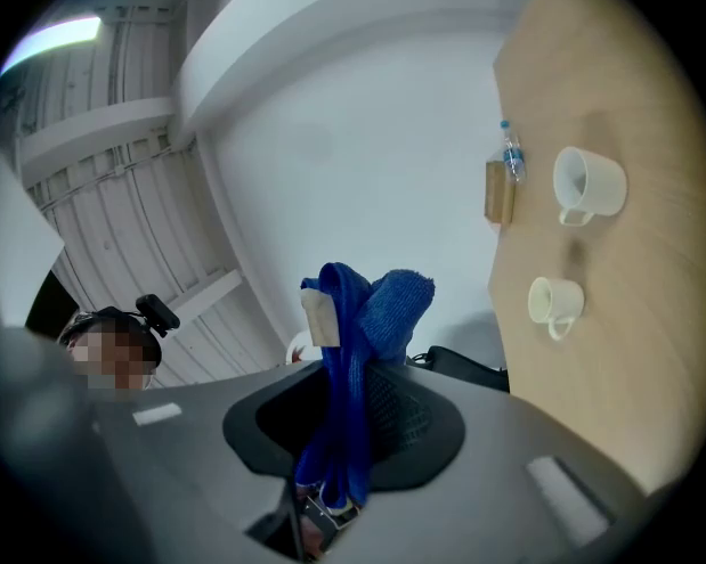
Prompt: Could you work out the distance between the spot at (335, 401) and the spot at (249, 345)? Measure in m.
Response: approximately 2.285 metres

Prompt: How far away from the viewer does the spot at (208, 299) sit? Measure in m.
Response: approximately 1.183 metres

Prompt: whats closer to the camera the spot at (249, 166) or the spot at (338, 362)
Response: the spot at (338, 362)

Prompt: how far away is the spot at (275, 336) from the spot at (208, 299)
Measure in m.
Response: approximately 0.983 metres

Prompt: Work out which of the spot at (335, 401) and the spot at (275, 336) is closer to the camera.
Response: the spot at (335, 401)

